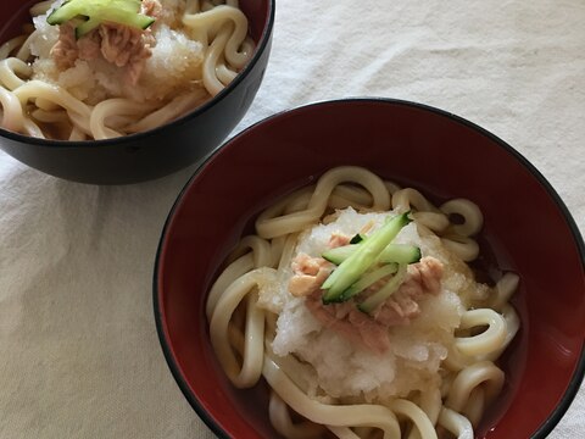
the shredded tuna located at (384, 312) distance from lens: 37.4 centimeters.
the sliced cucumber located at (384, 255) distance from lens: 37.7 centimeters.
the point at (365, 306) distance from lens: 37.3 centimeters.
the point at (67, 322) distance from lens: 43.5 centimeters.
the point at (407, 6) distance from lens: 53.0 centimeters.
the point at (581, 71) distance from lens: 50.3 centimeters.
